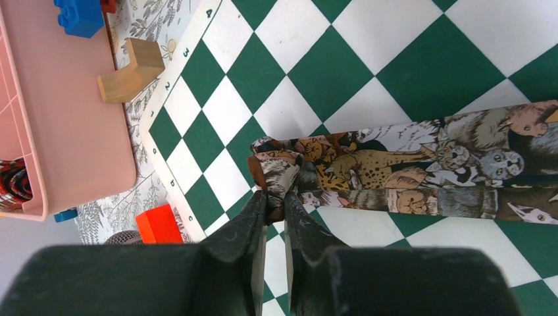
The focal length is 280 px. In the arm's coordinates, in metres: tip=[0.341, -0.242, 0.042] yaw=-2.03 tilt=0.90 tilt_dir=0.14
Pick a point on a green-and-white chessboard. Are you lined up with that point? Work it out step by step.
Green-and-white chessboard: at (289, 68)
Where the gripper would land if it went straight down: (307, 184)
Offset right in the image: about -0.012 m
Offset up in the image: about 0.069 m
Image right, in the arm's axes = (cos(yaw), sin(yaw)) = (cos(-2.03), sin(-2.03)) = (-0.443, -0.896)
Image up, in the arm's axes = (-sin(yaw), cos(yaw)) = (0.896, -0.443)
Move = offset right * image right + offset up * image up = -0.012 * (-0.443, -0.896) + 0.069 * (0.896, -0.443) = (0.067, -0.020) m
Target = tip + move = (0.341, -0.242) + (0.067, -0.020) = (0.408, -0.262) m
Distance to move = sqrt(0.067^2 + (-0.020)^2) = 0.070 m
Lined up (within 0.02 m)? 0.070 >= 0.02, so no
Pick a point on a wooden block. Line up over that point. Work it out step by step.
Wooden block: at (157, 227)
Where the gripper would land if it went straight down: (307, 184)
Offset right in the image: about -0.146 m
Offset up in the image: about -0.061 m
Image right, in the arm's axes = (cos(yaw), sin(yaw)) = (cos(-2.03), sin(-2.03)) = (-0.443, -0.896)
Image up, in the arm's axes = (-sin(yaw), cos(yaw)) = (0.896, -0.443)
Move = offset right * image right + offset up * image up = -0.146 * (-0.443, -0.896) + (-0.061) * (0.896, -0.443) = (0.010, 0.158) m
Target = tip + move = (0.341, -0.242) + (0.010, 0.158) = (0.351, -0.084) m
Distance to move = sqrt(0.010^2 + 0.158^2) = 0.158 m
Lined up before the move (within 0.02 m)? 0.158 >= 0.02, so no
